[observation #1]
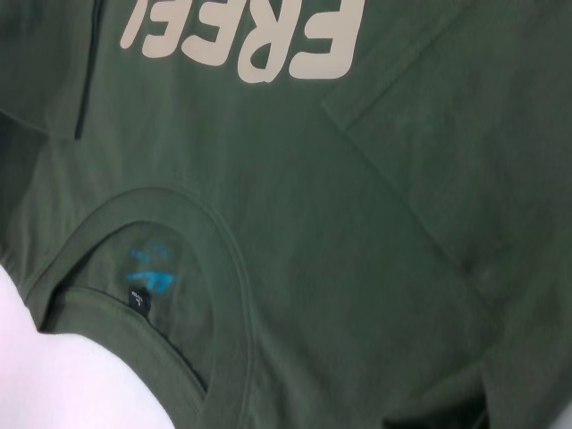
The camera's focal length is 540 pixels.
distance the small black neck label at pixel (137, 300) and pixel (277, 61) 0.150 metres
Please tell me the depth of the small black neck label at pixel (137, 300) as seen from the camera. 0.301 metres
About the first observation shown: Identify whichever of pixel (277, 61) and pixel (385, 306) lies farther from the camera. pixel (277, 61)
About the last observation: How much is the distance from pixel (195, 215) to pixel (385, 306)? 0.118 metres
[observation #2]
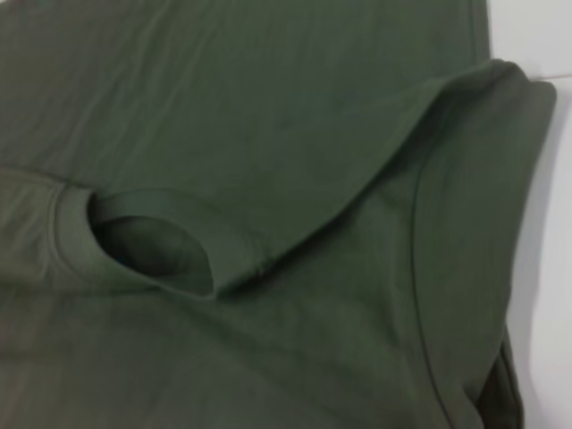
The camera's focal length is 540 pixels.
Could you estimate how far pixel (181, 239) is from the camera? 0.313 metres
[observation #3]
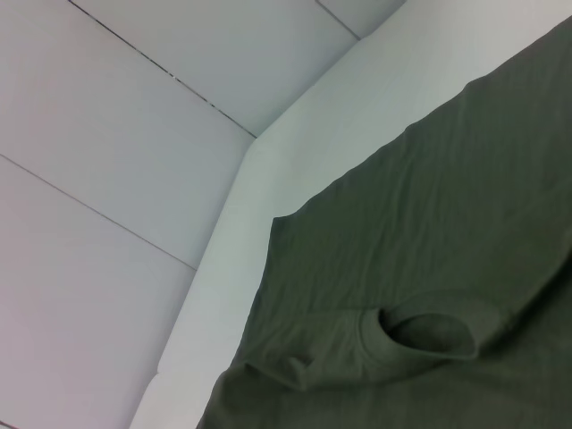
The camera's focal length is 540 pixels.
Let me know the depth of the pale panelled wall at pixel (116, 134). 1.073 metres
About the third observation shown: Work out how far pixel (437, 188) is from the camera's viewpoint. 0.515 metres
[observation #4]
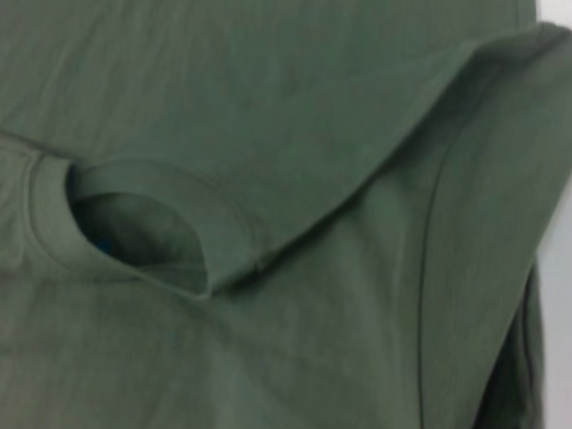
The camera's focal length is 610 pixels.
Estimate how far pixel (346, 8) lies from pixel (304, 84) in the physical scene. 0.052 metres
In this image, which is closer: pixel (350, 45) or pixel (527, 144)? pixel (527, 144)
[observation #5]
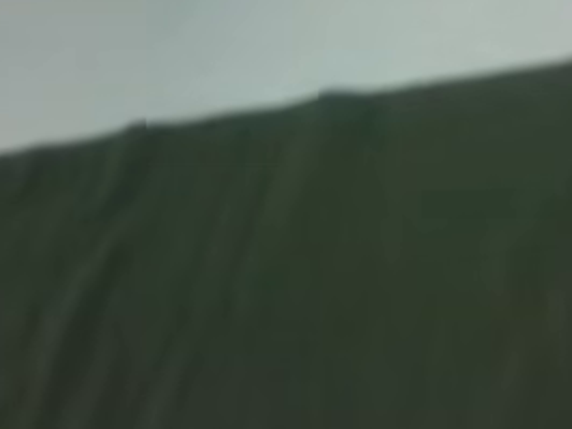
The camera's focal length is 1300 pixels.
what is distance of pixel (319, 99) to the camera 0.522 metres
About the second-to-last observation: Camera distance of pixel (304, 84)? 0.321 metres
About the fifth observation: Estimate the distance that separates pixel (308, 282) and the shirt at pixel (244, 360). 0.037 metres
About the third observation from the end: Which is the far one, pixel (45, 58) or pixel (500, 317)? pixel (45, 58)
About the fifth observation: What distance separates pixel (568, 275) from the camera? 0.412 metres
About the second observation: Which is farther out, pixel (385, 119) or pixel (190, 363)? pixel (385, 119)
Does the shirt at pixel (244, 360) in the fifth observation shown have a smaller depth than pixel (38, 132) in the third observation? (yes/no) yes
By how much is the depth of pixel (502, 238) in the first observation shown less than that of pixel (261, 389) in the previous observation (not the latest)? 0.058 metres
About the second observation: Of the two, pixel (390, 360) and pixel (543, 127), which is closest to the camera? pixel (390, 360)
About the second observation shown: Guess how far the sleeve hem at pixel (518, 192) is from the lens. 0.261 metres
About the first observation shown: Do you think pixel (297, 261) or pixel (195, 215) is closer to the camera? pixel (297, 261)
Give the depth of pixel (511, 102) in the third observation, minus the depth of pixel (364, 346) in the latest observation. 0.076 metres
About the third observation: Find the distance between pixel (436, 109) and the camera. 0.607 metres
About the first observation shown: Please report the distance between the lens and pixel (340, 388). 0.224 metres
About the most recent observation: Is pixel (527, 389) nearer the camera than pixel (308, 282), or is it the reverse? pixel (527, 389)
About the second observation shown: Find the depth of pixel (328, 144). 0.315 metres
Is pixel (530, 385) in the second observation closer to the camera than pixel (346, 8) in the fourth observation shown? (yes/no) yes
